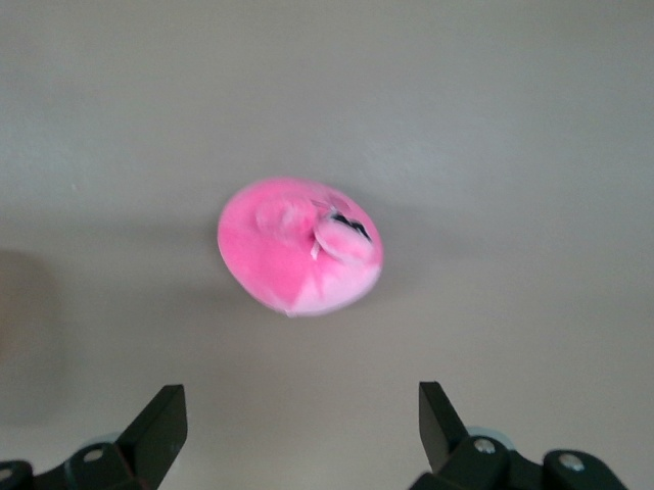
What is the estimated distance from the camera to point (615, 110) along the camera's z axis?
48.8 cm

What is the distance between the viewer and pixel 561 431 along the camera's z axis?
21.86 inches

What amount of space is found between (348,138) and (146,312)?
0.36 metres

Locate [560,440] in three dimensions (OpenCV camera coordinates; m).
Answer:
(0.329, 0.276, 0.557)

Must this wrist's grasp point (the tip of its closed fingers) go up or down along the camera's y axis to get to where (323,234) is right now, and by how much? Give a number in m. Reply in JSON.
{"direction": "up", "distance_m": 0.071}

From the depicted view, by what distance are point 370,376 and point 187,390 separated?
0.26 m

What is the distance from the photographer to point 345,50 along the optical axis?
0.48 meters

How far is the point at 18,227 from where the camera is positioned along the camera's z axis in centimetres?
52.2

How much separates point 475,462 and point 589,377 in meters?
0.56

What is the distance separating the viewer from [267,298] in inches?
16.80

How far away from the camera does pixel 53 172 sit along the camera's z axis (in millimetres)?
510

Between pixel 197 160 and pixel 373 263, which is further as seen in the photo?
pixel 197 160

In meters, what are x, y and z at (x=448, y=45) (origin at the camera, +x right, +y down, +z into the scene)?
(0.145, -0.246, 0.480)

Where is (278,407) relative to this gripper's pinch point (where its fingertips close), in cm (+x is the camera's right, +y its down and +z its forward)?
(-6.1, 16.8, 39.3)

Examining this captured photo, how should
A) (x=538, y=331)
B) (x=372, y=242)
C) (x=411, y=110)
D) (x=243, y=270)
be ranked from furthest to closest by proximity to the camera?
1. (x=538, y=331)
2. (x=411, y=110)
3. (x=243, y=270)
4. (x=372, y=242)

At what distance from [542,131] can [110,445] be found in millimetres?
544

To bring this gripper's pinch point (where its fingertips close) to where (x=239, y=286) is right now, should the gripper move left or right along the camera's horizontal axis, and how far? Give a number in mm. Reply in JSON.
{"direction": "left", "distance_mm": 110}

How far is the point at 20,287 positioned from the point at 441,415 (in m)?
0.61

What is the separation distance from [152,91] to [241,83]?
0.11 metres

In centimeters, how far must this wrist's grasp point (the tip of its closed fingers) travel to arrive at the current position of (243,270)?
27.4

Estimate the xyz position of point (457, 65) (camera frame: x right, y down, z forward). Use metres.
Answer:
(0.157, -0.223, 0.483)

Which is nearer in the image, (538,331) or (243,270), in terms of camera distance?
(243,270)

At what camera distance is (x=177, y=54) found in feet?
1.60

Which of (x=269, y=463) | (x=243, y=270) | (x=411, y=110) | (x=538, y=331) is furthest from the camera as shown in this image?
(x=269, y=463)

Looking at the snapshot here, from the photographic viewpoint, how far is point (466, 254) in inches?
20.44

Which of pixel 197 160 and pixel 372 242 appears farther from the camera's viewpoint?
pixel 197 160

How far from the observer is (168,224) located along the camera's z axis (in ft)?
1.70
